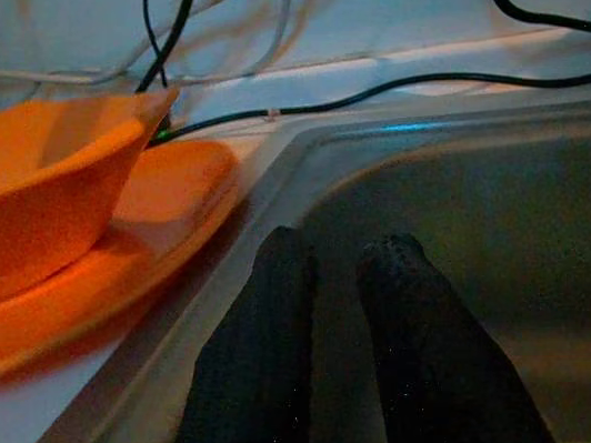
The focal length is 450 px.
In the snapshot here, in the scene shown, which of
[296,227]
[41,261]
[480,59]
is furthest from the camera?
[480,59]

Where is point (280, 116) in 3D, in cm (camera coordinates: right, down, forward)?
(-1.2, -8.8, 36.8)

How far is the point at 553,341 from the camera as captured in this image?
0.293m

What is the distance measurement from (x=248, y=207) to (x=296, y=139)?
9.7 centimetres

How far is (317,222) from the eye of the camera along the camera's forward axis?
228 millimetres

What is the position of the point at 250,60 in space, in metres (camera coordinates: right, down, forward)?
(-0.038, -0.137, 0.376)

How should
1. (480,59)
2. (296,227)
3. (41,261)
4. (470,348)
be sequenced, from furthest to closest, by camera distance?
(480,59) → (296,227) → (41,261) → (470,348)

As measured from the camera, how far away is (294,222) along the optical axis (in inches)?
8.49

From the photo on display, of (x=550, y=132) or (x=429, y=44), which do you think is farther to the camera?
(x=429, y=44)

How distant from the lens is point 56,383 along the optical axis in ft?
0.466

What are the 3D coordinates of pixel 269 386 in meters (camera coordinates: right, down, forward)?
(-0.004, 0.022, 0.061)

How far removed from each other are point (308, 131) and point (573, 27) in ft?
0.583

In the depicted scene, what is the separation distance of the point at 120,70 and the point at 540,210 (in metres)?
0.357

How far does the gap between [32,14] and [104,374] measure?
39.5cm

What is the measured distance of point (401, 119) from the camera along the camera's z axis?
0.295m

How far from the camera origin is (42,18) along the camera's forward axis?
0.402m

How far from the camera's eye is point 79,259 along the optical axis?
194mm

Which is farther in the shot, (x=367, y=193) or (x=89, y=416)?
(x=367, y=193)

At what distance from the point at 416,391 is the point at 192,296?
0.119 meters

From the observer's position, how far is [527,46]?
0.987 feet

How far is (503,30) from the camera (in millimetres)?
305

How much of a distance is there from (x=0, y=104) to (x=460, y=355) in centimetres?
53.7

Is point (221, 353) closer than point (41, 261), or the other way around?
point (221, 353)
